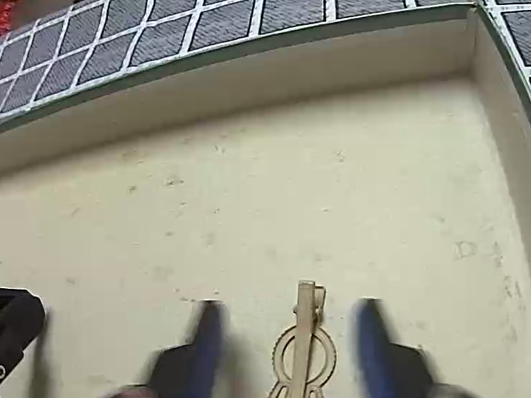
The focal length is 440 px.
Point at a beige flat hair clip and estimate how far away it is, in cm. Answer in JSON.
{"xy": [300, 379], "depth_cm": 12.6}
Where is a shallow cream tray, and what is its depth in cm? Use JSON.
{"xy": [521, 105], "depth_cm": 11.7}
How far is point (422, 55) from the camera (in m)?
0.151
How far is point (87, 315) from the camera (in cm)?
15.7
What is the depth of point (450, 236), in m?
0.135
